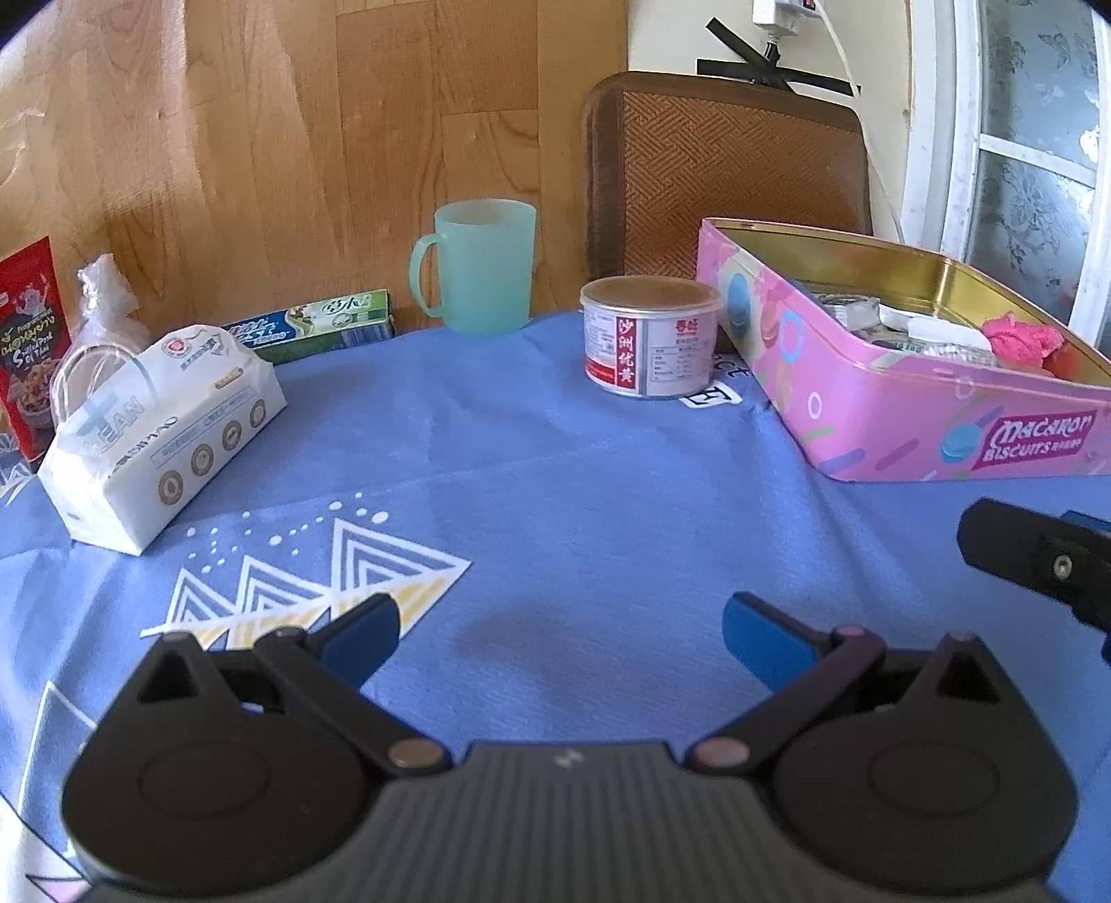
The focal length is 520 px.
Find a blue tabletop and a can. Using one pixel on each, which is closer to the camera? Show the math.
Blue tabletop: pixel (589, 473), depth ≈ 24.2 cm
Can: pixel (648, 337), depth ≈ 27.8 cm
Comparison: 24.2 < 27.8
Closer: blue tabletop
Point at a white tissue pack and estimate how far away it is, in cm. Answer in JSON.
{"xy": [163, 423], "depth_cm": 21.7}
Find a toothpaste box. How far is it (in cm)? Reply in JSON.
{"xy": [316, 326], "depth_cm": 39.0}
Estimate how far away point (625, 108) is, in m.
0.389
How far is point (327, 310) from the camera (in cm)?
39.8
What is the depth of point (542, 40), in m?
0.347
